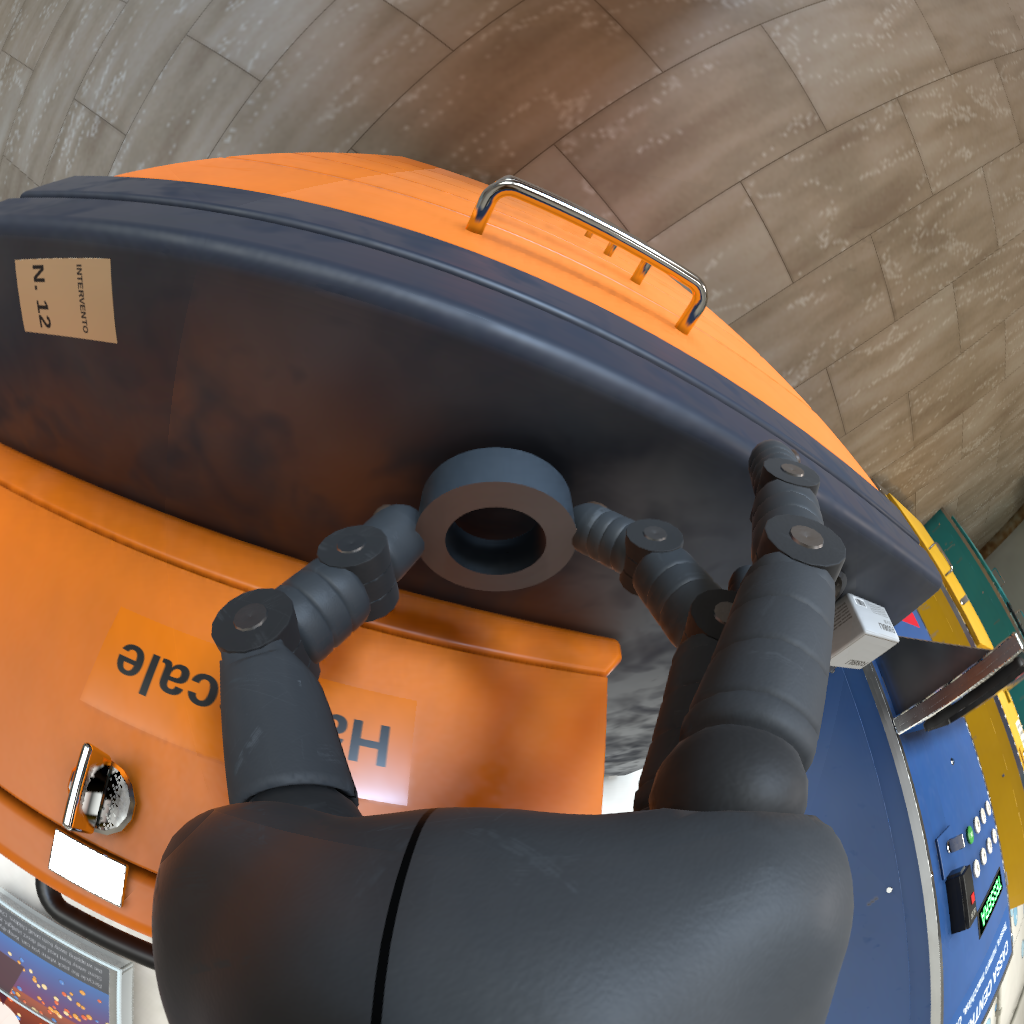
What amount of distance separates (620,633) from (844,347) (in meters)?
1.284

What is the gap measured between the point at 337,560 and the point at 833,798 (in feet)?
2.442

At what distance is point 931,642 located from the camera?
1.332 ft

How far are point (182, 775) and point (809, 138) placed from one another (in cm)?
131.7

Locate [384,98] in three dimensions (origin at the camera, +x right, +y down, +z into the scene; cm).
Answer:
(-25.9, -84.1, 59.0)

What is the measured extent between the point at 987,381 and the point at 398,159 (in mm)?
2059

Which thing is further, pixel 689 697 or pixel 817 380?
pixel 817 380

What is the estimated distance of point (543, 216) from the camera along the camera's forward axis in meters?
0.508

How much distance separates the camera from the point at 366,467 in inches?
5.43

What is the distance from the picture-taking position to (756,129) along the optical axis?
1.963 feet

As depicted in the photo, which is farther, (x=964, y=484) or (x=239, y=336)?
(x=964, y=484)

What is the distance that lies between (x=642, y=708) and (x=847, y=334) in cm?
124.4

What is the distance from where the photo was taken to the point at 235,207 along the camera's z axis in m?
0.109

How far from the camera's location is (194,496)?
0.477 feet

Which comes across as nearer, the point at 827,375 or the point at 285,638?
the point at 285,638

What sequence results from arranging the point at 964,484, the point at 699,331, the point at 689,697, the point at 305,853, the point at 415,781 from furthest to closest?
1. the point at 964,484
2. the point at 699,331
3. the point at 415,781
4. the point at 689,697
5. the point at 305,853

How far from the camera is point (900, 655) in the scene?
45.0 cm

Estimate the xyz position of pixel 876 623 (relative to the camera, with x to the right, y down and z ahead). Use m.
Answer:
(0.213, 0.065, 0.190)

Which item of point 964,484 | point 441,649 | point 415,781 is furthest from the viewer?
point 964,484

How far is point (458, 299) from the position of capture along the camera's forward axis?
0.109 metres

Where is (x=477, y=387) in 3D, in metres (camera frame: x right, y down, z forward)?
(-0.010, -0.034, 0.119)

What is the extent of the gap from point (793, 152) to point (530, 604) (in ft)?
3.769

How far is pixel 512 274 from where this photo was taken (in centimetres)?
15.5
